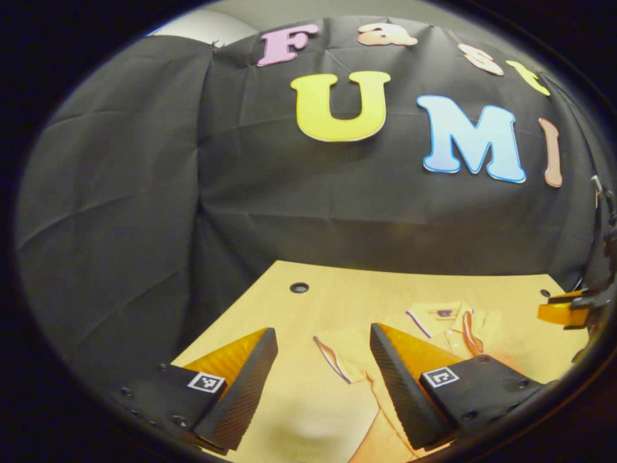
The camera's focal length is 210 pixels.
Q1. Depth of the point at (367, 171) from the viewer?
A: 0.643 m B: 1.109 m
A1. A: 0.643 m

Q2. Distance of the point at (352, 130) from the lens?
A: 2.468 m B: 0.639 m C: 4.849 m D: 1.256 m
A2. B: 0.639 m

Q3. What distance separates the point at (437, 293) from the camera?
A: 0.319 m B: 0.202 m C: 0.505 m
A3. C: 0.505 m

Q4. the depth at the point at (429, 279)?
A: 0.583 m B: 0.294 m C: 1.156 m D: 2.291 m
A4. A: 0.583 m

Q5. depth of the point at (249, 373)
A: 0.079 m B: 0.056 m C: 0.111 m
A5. A: 0.079 m

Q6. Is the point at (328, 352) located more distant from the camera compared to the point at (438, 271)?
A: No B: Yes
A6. A: No

